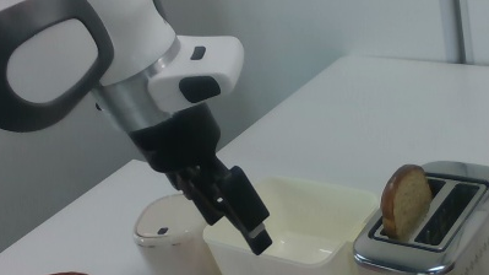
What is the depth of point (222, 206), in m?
0.691
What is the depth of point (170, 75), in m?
0.604
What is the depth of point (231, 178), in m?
0.654
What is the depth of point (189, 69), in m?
0.607
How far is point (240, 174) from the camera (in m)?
0.658
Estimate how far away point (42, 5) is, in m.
0.531
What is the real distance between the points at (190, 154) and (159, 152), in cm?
2.7
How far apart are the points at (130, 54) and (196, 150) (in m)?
0.107
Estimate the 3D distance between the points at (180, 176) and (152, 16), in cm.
16.5
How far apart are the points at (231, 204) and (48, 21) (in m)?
0.218
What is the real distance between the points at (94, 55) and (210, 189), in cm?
17.7
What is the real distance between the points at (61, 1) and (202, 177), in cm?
20.1
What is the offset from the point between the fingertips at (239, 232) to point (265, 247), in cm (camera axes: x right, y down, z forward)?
3.0, 1.2, -4.6
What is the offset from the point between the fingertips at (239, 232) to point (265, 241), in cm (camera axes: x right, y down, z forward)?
3.0, 0.6, -4.7
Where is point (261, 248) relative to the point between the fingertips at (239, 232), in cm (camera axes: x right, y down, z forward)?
2.6, 1.3, -4.9
